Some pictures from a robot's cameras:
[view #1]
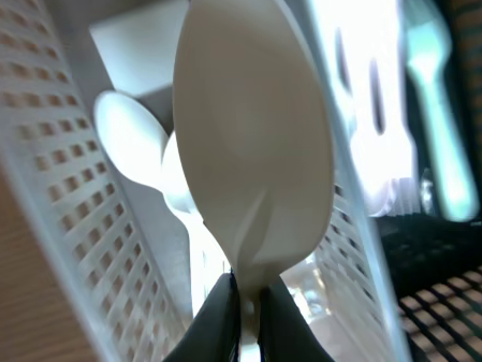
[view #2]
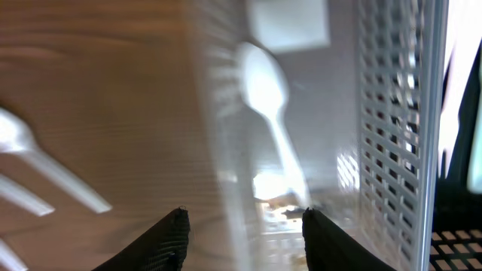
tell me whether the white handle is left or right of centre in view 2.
left
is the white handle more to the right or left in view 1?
right
